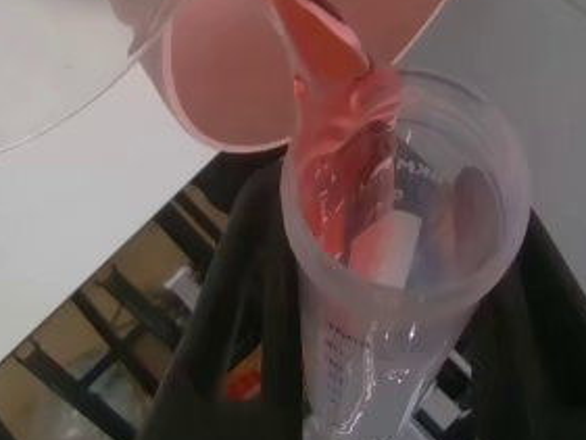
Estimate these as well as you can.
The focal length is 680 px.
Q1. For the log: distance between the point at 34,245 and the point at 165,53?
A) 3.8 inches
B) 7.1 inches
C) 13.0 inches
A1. B)

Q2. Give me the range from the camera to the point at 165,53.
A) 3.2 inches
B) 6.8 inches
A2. B)

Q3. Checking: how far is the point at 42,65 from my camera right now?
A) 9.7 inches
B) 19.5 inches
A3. A)

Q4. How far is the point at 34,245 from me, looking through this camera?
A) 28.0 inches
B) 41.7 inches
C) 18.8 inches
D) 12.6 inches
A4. D)

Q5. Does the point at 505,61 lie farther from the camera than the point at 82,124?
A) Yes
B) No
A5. A)

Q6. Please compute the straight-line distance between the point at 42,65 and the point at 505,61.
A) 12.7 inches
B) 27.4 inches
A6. A)

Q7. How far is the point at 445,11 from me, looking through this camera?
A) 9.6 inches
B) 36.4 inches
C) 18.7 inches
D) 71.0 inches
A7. C)

